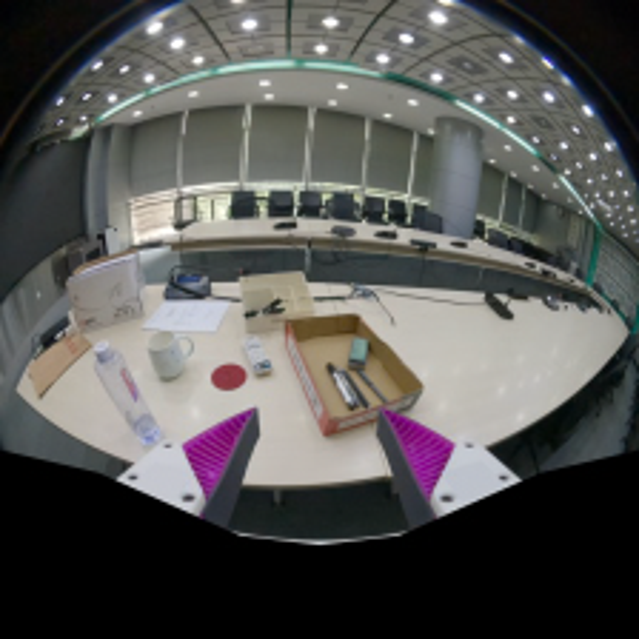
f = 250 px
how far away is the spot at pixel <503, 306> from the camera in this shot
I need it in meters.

1.00 metres

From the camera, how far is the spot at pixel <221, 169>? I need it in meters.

4.09 metres

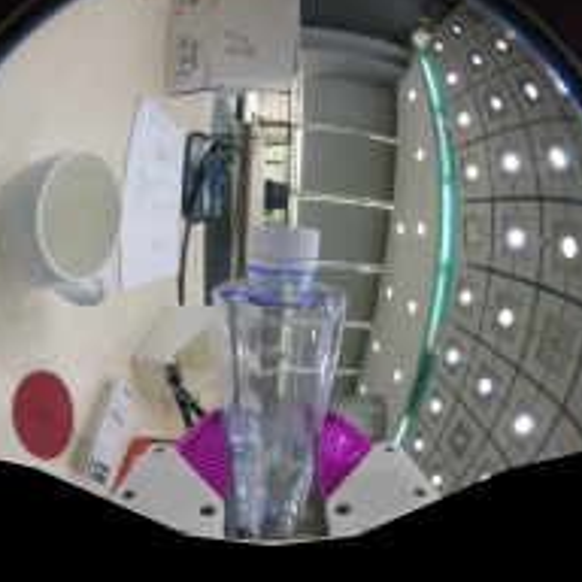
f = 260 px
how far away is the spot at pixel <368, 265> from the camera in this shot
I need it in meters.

5.26 metres

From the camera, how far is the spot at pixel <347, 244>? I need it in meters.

5.11 metres

